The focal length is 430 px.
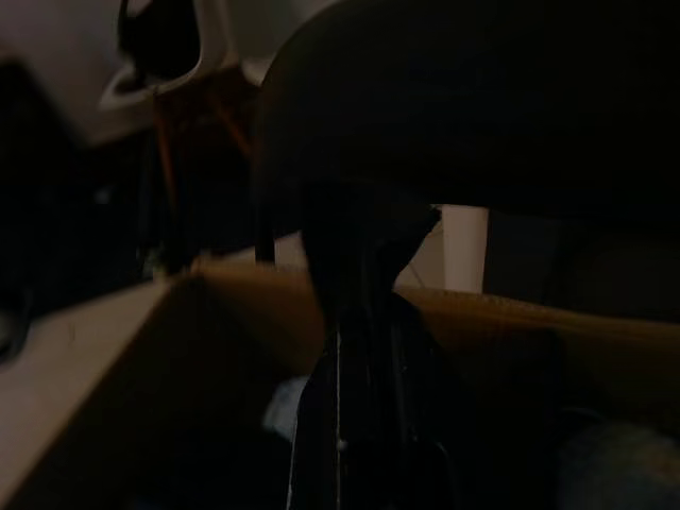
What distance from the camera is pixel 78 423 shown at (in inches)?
11.47

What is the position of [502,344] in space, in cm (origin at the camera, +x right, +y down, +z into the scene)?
(8.9, 5.0, 23.8)

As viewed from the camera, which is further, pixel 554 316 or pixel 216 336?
pixel 216 336

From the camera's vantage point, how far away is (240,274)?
1.167 feet

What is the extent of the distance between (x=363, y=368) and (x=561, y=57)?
0.978 feet

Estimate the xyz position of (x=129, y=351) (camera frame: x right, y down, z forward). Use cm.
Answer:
(-15.7, 7.4, 32.6)

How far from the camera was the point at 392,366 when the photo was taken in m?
0.078

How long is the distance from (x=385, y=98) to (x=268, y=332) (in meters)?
0.227

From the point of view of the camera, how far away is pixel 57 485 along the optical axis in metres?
0.279

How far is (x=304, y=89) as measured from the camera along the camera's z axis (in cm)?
35.6

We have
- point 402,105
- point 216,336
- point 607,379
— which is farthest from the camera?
point 216,336

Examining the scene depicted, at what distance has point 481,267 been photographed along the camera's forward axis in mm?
676

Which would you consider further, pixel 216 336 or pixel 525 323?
pixel 216 336

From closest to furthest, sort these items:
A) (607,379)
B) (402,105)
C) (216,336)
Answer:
(607,379), (402,105), (216,336)

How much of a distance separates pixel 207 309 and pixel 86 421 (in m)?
0.128

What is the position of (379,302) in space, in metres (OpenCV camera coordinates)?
(0.009, 0.011, 0.097)

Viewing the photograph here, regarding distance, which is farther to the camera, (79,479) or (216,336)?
(216,336)

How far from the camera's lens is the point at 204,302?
0.390m

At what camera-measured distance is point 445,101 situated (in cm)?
32.1

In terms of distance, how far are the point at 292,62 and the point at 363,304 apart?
317mm

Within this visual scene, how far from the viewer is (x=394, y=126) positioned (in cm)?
33.9

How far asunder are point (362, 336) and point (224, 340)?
359 mm

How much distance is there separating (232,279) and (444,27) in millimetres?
250
